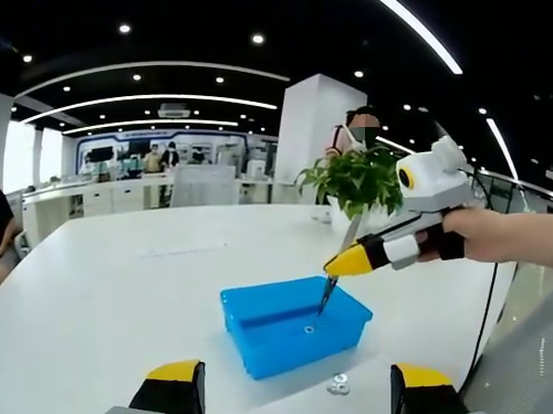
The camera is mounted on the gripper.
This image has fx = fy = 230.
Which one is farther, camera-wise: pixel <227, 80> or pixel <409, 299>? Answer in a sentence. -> In terms of distance to the camera, between pixel <227, 80> and pixel <409, 299> the larger belongs to pixel <227, 80>.
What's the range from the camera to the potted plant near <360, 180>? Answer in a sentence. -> Looking through the camera, the potted plant near <360, 180> is about 27.2 inches away.
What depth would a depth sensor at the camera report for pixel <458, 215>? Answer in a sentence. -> The distance from the camera to pixel <458, 215> comes out to 7.2 inches.
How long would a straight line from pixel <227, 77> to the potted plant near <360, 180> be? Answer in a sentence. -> Pixel <227, 77> and the potted plant near <360, 180> sit about 155.2 inches from each other.
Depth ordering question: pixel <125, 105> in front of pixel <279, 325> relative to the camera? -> No.
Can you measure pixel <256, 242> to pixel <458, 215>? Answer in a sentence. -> The segment joining pixel <256, 242> and pixel <458, 215> has a length of 21.1 inches.
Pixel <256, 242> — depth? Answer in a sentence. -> From the lens, pixel <256, 242> is about 25.7 inches away.
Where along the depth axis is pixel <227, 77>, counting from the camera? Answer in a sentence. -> The estimated depth of pixel <227, 77> from the camera is 145.2 inches.
